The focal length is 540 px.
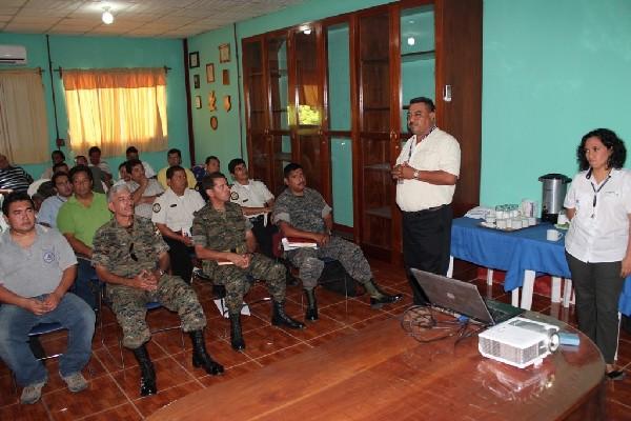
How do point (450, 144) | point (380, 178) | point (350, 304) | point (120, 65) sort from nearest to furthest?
point (450, 144) < point (350, 304) < point (380, 178) < point (120, 65)

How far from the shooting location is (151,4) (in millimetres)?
6129

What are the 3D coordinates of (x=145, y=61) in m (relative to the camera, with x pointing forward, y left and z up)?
(8.68, 2.75, 2.41)

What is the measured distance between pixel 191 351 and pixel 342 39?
3.76m

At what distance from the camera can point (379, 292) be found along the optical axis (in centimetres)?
436

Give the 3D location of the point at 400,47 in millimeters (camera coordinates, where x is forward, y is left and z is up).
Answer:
(4801, -759, 1456)

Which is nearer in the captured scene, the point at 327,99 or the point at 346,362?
the point at 346,362

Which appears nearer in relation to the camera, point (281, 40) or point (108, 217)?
point (108, 217)

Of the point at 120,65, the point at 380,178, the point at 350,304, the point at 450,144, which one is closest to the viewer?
the point at 450,144

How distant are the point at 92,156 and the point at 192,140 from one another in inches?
84.9

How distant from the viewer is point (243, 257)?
12.3 ft

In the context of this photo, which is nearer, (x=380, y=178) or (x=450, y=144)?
(x=450, y=144)

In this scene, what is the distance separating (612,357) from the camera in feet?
9.98

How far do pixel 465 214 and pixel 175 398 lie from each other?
285 centimetres

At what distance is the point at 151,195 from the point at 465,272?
3290mm

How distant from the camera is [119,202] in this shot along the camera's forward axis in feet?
11.0

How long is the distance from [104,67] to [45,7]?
230 centimetres

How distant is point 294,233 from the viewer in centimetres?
423

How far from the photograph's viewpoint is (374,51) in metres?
5.19

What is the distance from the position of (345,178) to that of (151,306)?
3.35 meters

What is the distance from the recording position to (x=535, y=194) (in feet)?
14.6

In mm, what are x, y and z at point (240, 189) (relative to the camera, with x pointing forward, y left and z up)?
(5352, 751, 205)

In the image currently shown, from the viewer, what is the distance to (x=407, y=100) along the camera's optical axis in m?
5.08
